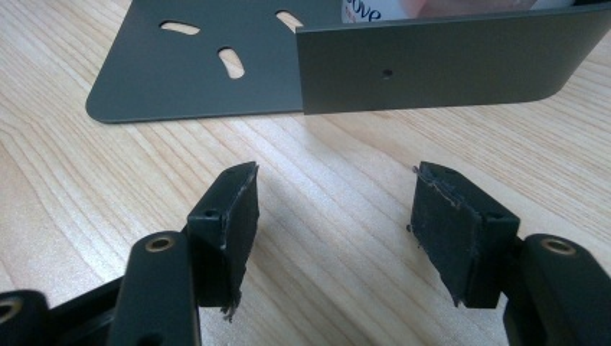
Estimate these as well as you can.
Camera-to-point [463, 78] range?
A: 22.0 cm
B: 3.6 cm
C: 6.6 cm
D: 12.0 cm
D
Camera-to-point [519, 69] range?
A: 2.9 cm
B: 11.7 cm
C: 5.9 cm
B
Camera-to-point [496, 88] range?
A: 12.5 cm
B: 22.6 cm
A
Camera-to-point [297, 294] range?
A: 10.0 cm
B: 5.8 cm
A
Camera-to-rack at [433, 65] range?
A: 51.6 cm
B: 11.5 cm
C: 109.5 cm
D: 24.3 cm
B
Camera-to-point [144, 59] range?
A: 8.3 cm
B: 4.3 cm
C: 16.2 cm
C
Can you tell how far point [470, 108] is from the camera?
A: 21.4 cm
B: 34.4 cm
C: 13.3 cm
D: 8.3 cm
C
